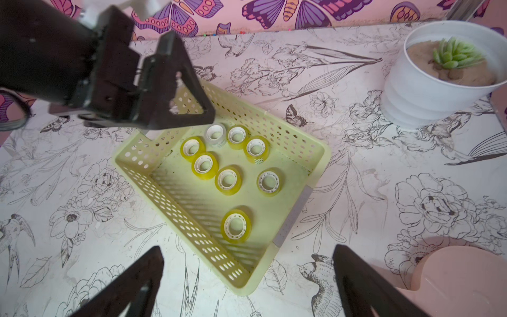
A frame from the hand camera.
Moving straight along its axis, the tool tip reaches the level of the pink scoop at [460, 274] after 81 mm.
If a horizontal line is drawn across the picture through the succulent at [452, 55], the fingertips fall below it.
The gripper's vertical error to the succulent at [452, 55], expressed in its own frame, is 94 mm up.
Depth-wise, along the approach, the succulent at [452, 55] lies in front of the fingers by 216 mm.
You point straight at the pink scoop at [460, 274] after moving 272 mm right and 142 mm down.
